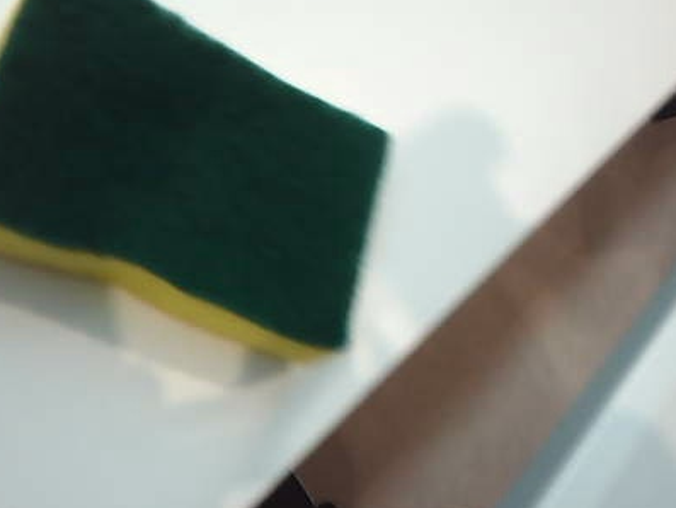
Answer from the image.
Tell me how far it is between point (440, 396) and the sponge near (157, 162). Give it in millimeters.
About 1059 mm
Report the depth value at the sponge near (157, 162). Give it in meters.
About 0.189 m
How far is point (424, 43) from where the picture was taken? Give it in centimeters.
About 29.0 cm
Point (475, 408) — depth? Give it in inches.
About 48.6 in
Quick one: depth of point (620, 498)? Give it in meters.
About 0.307 m
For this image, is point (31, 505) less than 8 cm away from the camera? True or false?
False
